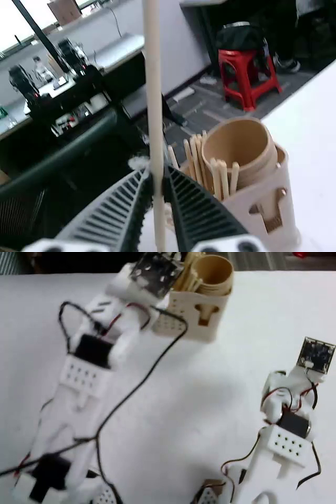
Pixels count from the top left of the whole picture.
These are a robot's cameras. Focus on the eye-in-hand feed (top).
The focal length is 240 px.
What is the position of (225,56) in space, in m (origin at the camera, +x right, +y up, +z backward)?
(0.426, 0.453, -1.617)

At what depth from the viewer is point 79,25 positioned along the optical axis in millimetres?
1807

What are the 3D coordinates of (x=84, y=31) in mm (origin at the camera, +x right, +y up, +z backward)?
(-593, 700, -1830)

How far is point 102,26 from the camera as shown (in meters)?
1.882

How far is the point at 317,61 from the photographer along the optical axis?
1.677m

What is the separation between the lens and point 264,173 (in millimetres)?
247

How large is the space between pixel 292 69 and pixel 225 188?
1.843 metres

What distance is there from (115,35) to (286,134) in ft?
5.884

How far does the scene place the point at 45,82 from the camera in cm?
147.2

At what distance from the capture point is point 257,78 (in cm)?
175.3

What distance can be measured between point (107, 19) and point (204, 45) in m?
0.944

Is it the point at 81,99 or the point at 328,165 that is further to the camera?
the point at 81,99

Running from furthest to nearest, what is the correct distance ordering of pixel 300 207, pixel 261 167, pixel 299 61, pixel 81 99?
pixel 299 61, pixel 81 99, pixel 300 207, pixel 261 167

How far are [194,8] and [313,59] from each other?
3.493 feet

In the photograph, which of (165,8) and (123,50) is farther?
(165,8)

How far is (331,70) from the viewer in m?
0.518

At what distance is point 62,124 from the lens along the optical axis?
4.310 feet
